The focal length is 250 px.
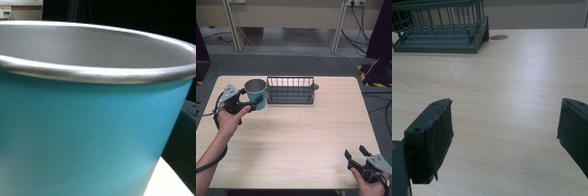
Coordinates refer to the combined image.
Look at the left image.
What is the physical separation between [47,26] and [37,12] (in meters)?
1.673

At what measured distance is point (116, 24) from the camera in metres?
1.327

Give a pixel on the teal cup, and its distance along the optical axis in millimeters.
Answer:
(73,138), 60 millimeters

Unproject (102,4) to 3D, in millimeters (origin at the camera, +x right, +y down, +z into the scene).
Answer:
(20, -501, 1332)

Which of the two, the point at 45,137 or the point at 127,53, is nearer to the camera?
the point at 45,137

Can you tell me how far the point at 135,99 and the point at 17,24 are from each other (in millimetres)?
90

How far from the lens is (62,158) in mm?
62

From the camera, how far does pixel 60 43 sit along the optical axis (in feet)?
0.485

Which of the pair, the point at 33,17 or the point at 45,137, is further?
the point at 33,17

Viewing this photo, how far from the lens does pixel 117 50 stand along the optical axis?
140mm

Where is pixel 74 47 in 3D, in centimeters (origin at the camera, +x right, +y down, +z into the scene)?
(-1.5, -3.1, 15.0)

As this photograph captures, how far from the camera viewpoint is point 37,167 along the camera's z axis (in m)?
0.063

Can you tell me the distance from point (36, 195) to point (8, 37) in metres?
0.084

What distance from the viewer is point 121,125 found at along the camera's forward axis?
2.44 inches

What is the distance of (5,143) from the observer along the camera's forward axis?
6.3 centimetres

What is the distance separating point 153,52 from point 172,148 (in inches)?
1.68

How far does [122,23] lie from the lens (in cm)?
129.4

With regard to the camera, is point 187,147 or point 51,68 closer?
point 51,68
